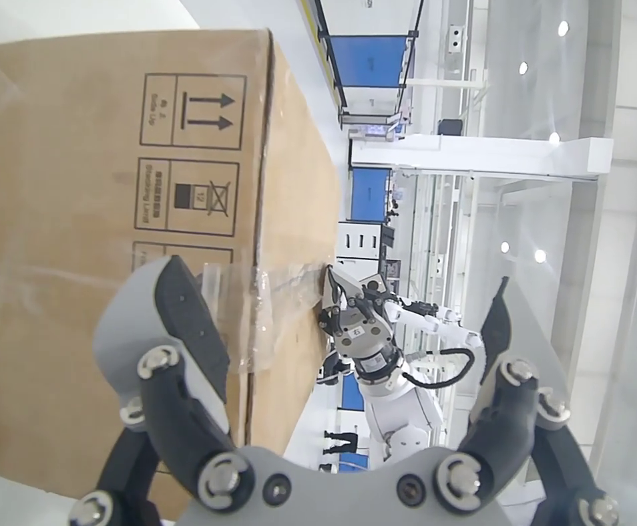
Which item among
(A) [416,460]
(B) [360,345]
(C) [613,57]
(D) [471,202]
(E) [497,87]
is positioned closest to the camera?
(A) [416,460]

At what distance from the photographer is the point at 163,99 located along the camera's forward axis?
0.132 metres

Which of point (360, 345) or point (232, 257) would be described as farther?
point (360, 345)

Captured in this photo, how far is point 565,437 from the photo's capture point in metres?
0.071

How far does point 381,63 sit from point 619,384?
22.520ft

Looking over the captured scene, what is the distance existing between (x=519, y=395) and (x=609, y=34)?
26.925 feet

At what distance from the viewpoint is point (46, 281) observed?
0.144 m

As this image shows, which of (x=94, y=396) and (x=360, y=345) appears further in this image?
(x=360, y=345)

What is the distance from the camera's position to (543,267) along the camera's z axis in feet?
21.138

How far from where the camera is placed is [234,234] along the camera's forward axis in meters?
0.132

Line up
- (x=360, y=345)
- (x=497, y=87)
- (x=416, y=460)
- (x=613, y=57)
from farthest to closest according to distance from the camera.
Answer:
(x=497, y=87) > (x=613, y=57) > (x=360, y=345) > (x=416, y=460)

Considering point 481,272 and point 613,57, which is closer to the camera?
point 613,57

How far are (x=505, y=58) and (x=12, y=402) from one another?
819.5 cm

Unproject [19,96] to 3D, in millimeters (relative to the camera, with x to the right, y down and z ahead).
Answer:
(-134, -74, 144)

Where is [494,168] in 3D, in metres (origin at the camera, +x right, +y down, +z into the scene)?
(3.499, -1.882, 6.061)

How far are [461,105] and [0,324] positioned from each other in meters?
7.833

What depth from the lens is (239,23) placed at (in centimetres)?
174.3

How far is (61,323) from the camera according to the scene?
5.65 inches

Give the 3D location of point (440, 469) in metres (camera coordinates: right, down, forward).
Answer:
(0.023, 0.040, 0.058)

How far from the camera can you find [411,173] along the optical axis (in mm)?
7105

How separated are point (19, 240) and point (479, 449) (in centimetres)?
19.3

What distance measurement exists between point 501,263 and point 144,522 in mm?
8410

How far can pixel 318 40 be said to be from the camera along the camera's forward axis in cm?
350.6
